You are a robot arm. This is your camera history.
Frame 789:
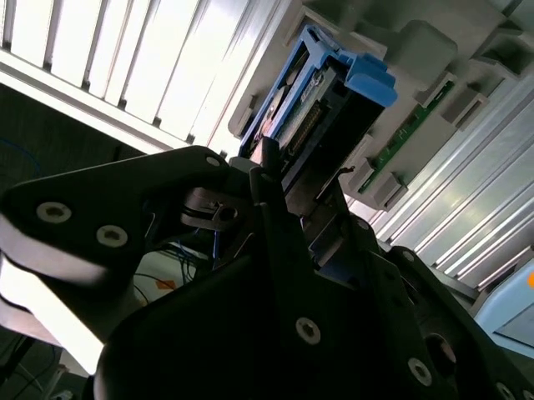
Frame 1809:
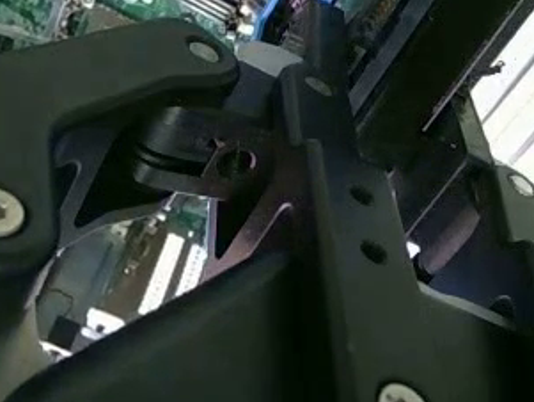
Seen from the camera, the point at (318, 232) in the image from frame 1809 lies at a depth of eight centimetres.
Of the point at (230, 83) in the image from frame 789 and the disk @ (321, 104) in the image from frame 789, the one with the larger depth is the point at (230, 83) in the image from frame 789.
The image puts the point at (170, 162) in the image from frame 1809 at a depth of eleven centimetres.
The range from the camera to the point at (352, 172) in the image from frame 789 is thirty-six centimetres.
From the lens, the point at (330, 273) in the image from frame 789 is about twelve centimetres away.
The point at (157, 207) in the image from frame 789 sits ten centimetres from the camera.
